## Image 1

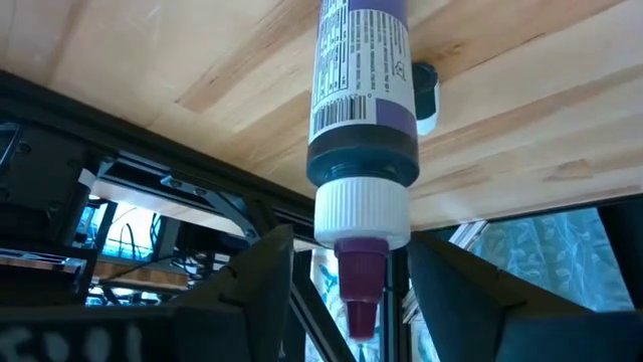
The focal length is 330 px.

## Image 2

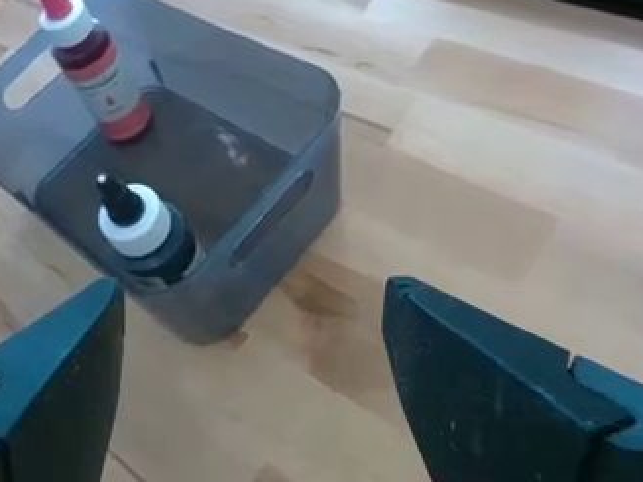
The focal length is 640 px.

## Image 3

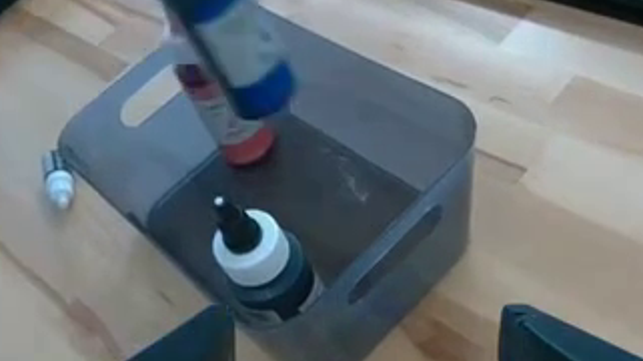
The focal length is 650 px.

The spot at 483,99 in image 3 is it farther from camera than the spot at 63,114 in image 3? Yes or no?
No.
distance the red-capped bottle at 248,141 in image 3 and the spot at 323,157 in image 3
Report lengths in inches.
1.8 in.
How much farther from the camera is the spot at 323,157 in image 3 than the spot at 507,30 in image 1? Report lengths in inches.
10.4 in.
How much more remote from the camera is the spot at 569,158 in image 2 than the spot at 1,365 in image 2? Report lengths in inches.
11.2 in.
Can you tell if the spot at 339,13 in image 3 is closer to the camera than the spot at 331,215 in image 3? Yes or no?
No.
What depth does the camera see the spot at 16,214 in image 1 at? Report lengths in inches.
6.6 in.
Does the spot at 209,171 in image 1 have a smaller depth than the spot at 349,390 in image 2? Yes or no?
Yes.
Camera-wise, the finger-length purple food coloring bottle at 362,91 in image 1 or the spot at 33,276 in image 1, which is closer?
The finger-length purple food coloring bottle at 362,91 in image 1.
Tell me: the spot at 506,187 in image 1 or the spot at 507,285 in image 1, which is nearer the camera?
The spot at 507,285 in image 1.
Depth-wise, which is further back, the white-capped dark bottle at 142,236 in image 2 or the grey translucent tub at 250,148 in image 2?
The grey translucent tub.
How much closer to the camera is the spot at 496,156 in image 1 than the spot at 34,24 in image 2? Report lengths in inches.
10.1 in.
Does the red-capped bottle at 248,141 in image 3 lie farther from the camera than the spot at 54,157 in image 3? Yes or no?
No.
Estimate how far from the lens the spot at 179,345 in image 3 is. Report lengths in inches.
3.4 in.
